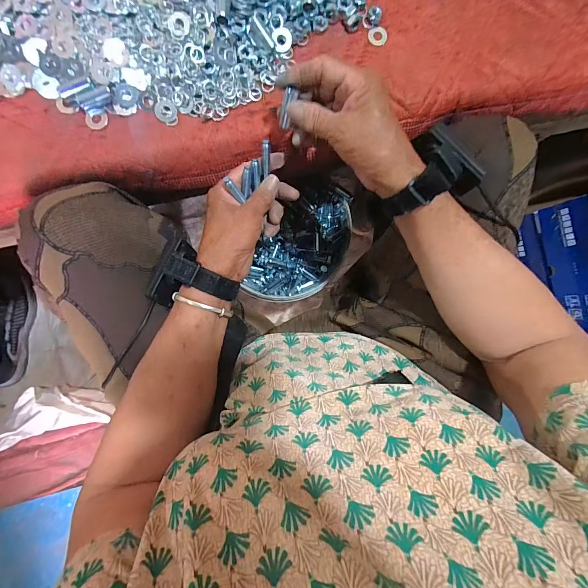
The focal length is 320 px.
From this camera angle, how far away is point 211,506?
0.693 feet

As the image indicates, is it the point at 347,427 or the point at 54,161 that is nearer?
the point at 347,427

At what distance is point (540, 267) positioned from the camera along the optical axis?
0.76 m

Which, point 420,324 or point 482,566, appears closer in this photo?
point 482,566

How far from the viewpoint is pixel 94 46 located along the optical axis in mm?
317

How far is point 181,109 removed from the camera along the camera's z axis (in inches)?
13.12

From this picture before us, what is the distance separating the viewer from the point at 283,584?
0.17 m

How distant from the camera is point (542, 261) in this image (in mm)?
753

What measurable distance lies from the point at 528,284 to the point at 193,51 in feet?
1.32

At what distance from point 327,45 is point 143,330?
0.37 metres

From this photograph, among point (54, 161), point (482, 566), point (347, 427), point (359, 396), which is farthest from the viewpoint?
point (54, 161)

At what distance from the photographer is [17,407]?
2.319ft

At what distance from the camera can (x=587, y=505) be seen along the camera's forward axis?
176 millimetres

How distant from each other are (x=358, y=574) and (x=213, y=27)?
1.494 ft

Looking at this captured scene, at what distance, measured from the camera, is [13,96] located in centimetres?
32.2

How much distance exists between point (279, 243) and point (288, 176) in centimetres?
11.3

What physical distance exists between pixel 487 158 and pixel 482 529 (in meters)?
0.32

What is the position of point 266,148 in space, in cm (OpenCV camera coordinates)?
(-2.8, -14.8, 32.5)

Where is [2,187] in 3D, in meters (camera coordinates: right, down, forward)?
(-0.297, -0.109, 0.326)

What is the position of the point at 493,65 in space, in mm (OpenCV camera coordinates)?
(228, -261, 365)

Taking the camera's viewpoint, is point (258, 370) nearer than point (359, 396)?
No

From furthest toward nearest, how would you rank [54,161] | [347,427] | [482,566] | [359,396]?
[54,161] > [359,396] > [347,427] > [482,566]

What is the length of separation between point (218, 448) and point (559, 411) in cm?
26.2
